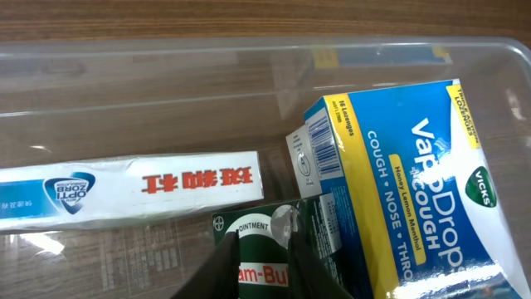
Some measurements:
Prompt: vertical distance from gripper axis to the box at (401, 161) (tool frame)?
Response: Up 1.8 cm

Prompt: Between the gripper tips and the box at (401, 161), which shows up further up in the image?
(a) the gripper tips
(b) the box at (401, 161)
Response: b

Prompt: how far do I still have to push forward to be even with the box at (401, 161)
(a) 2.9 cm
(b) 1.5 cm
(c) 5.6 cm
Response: a

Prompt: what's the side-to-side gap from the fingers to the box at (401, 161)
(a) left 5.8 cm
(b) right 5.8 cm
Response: b

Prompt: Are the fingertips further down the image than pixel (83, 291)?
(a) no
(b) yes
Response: a

